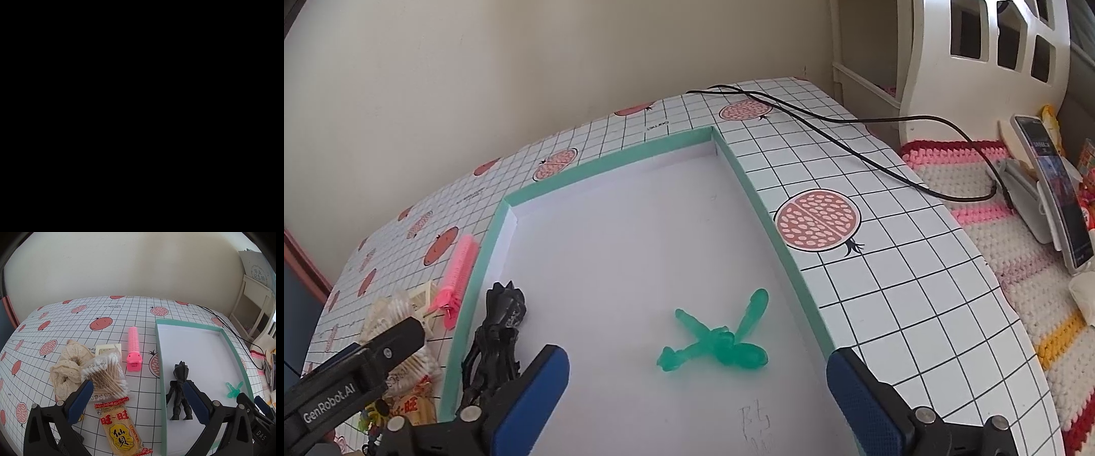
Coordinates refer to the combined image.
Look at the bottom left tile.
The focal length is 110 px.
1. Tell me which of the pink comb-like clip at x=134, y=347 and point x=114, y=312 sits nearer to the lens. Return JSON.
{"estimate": "pink comb-like clip at x=134, y=347"}
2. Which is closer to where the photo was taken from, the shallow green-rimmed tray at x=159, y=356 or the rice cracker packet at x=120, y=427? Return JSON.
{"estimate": "rice cracker packet"}
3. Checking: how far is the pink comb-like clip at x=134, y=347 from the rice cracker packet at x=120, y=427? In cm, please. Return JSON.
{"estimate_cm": 13.6}
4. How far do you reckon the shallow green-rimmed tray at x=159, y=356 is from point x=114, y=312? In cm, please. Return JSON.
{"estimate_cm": 22.5}
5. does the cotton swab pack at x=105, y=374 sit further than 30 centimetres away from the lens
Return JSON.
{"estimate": false}
